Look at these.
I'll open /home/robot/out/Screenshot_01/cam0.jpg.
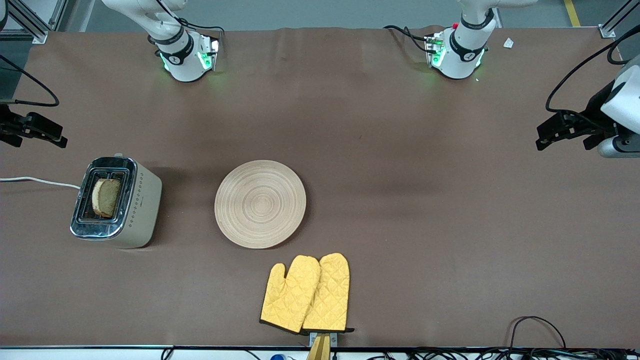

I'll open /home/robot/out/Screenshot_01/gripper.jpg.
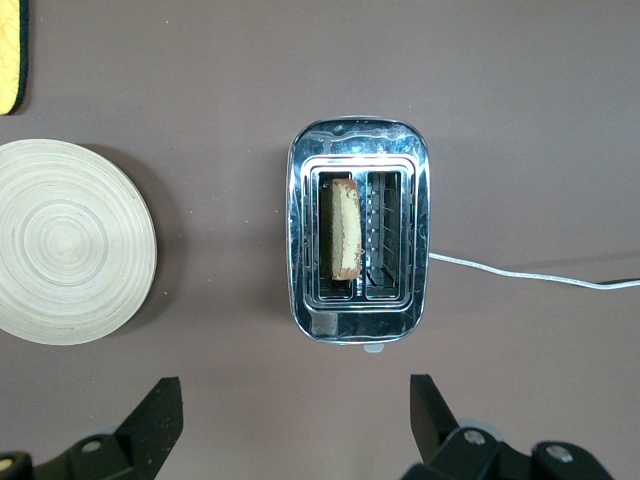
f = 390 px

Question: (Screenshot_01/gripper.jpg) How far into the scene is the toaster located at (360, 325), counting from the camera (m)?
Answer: 0.428 m

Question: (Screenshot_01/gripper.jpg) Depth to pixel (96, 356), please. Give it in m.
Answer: 0.625 m

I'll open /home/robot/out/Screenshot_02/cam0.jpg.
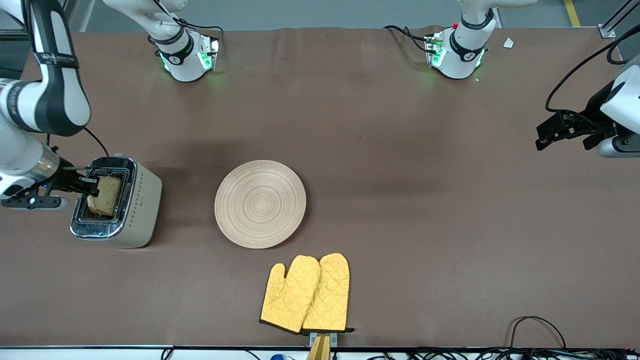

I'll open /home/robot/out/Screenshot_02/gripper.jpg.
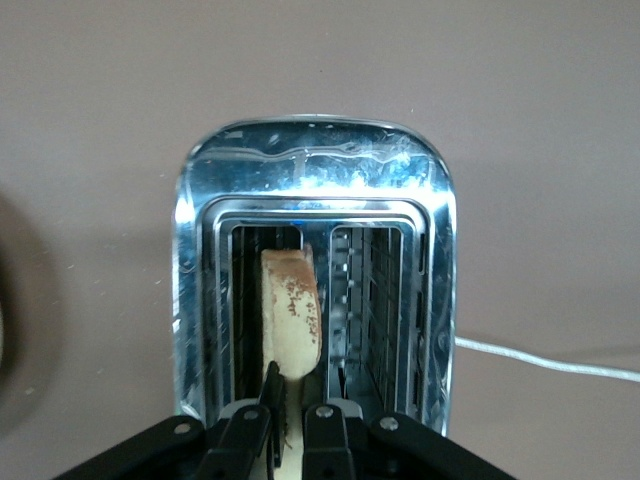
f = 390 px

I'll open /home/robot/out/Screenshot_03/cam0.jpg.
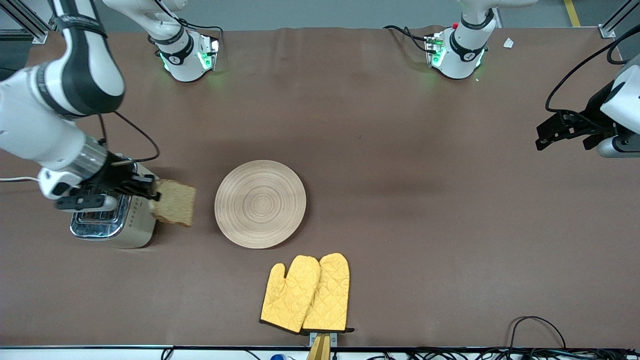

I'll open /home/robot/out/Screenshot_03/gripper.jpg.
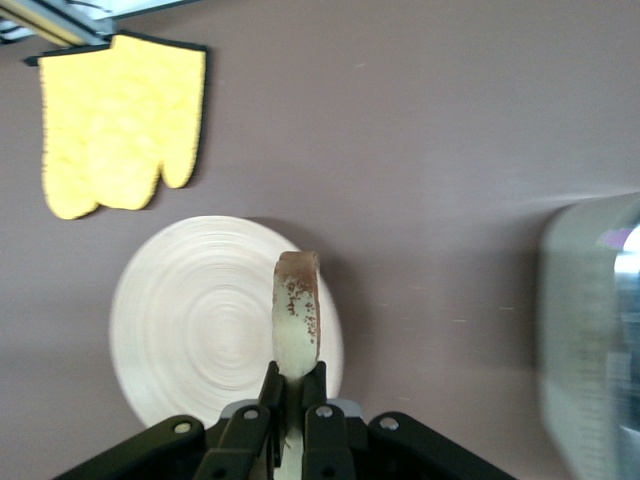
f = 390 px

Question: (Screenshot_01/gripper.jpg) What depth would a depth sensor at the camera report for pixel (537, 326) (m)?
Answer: 0.623 m

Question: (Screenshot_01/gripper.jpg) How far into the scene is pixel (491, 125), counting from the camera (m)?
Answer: 0.577 m

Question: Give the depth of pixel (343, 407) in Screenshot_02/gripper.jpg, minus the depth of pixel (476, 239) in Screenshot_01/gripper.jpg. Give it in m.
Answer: -0.469 m

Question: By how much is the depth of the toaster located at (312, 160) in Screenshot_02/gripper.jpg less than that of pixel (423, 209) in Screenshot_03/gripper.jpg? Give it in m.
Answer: 0.233 m

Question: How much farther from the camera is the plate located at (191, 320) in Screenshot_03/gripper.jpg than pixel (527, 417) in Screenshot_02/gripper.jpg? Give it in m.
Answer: 0.083 m

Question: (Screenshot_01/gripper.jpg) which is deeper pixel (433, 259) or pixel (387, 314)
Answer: pixel (433, 259)

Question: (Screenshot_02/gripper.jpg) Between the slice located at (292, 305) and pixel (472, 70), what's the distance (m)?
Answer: 0.327 m

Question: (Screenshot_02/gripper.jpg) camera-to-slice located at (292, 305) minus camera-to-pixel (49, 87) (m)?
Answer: -0.206 m

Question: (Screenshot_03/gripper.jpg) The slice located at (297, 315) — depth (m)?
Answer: 0.148 m

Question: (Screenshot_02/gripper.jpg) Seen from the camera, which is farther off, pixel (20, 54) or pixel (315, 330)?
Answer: pixel (20, 54)

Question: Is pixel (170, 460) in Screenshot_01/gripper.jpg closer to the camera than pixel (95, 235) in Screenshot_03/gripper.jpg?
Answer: no

